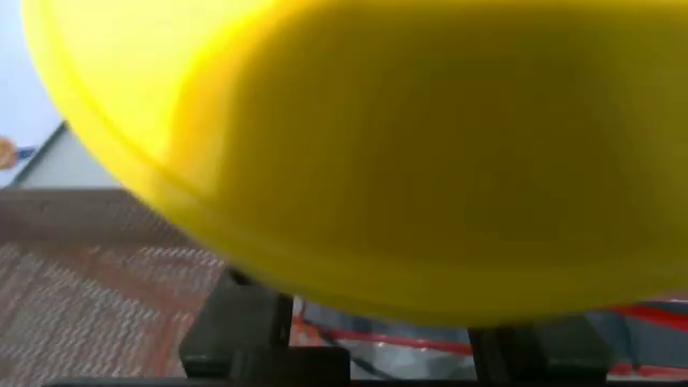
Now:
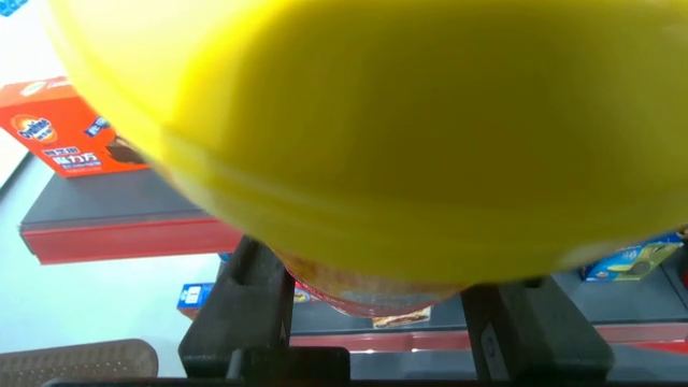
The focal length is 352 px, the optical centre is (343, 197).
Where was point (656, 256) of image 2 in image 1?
out of view
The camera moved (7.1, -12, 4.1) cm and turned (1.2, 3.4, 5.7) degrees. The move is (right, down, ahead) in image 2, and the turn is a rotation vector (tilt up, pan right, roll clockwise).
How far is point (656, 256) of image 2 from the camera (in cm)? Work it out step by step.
In image 1: out of view, so can't triangulate
Depth by eye: about 54.9 cm
